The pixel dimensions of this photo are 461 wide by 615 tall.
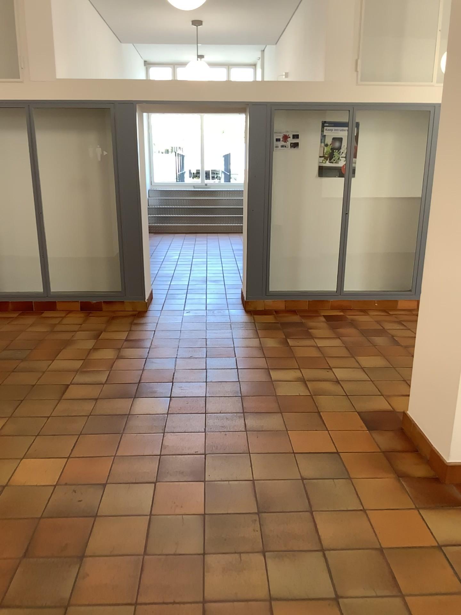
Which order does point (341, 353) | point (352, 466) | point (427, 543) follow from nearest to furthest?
point (427, 543) → point (352, 466) → point (341, 353)

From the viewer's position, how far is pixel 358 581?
79.1 inches

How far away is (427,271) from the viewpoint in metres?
2.81

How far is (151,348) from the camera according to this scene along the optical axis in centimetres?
450

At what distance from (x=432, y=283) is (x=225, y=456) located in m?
1.48

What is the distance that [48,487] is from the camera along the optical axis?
8.40ft

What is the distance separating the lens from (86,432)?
3.09 meters

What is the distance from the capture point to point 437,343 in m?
2.72

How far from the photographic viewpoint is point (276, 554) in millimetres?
2139

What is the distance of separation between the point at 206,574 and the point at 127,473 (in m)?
0.81

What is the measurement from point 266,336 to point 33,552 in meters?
3.00

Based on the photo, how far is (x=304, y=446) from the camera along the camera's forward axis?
2947 mm

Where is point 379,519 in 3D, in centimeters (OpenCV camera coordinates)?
(69, 100, 235)

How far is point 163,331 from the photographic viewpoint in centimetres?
494

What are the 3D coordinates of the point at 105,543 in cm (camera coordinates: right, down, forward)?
(-53, 104, 220)

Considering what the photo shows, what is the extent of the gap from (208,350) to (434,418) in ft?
7.00

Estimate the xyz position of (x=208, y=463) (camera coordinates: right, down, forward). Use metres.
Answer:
(-0.11, 0.89, 2.78)

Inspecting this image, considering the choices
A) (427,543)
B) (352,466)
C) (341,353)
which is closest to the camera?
(427,543)

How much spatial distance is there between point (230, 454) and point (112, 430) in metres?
0.76

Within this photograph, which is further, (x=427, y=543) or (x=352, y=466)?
(x=352, y=466)

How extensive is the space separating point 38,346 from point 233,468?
99.3 inches
